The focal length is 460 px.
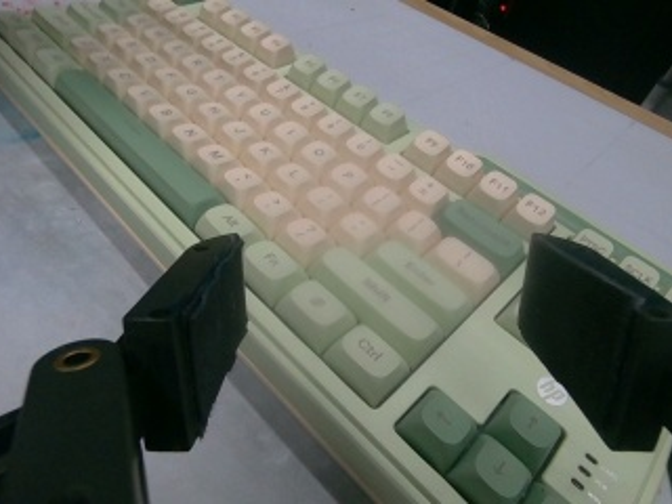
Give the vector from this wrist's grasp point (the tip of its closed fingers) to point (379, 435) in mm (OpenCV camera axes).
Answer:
(1, 46, 18)

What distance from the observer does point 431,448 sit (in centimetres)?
12.6

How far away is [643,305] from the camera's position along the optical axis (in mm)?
69

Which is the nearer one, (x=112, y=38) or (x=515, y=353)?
(x=515, y=353)

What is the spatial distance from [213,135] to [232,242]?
13.2 cm

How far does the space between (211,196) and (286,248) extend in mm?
37

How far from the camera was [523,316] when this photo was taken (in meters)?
0.099

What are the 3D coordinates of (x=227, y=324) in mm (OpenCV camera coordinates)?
(-21, 14, 88)

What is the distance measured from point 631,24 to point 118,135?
169.9 centimetres

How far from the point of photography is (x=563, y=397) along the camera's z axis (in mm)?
146

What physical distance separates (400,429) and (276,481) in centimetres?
4.1

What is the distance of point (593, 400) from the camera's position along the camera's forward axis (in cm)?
7.7

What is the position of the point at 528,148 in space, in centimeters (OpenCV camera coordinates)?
(13.1, -7.1, 30.7)

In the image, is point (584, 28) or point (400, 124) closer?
point (400, 124)

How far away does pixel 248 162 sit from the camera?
19.9 centimetres

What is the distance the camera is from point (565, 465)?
0.131m

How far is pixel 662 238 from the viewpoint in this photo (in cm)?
26.2

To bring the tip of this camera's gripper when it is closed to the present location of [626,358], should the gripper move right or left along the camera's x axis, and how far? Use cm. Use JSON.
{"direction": "right", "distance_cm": 3.4}

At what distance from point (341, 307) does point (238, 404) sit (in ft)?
0.154

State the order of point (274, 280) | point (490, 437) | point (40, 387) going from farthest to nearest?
point (274, 280), point (490, 437), point (40, 387)

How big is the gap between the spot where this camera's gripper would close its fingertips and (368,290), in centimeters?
4.4

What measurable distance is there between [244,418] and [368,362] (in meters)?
0.046

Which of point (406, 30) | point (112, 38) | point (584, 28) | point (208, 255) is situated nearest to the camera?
point (208, 255)

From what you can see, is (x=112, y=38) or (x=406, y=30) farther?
(x=406, y=30)

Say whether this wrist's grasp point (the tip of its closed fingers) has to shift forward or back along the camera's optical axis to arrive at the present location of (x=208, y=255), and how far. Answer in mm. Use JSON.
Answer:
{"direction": "back", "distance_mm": 24}

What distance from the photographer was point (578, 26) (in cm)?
152.1

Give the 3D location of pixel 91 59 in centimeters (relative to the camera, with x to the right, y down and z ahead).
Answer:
(-12.1, -9.5, 22.8)
